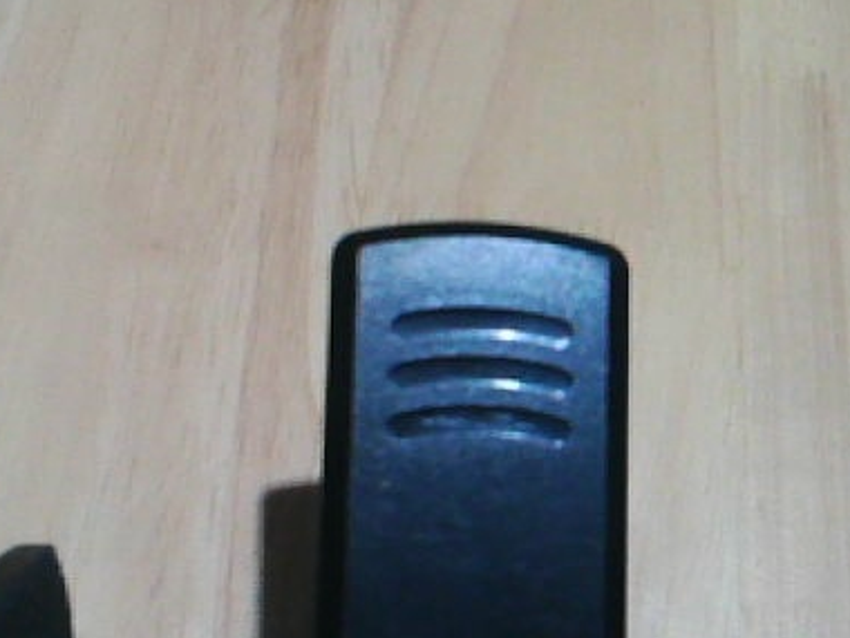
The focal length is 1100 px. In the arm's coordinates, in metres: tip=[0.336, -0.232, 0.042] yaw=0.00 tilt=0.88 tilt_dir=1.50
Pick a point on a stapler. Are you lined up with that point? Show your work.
Stapler: pixel (477, 569)
Going straight down, the gripper lands at: (480, 618)
Offset right in the picture ≈ -0.002 m
Offset up in the picture ≈ 0.001 m
Picture right, in the arm's axes = (cos(yaw), sin(yaw)) = (cos(0.00), sin(0.00)) = (1.000, 0.000)
Picture up, in the arm's axes = (-sin(yaw), cos(yaw)) = (0.000, 1.000)
Move = offset right · picture right + offset up · picture up = -0.002 · (1.000, 0.000) + 0.001 · (0.000, 1.000) = (-0.002, 0.001) m
Goal = tip + move = (0.336, -0.232) + (-0.002, 0.001) = (0.334, -0.231) m
Distance to move = √((-0.002)² + 0.001²) = 0.002 m
Lined up (within 0.02 m)? 0.002 < 0.02, so yes
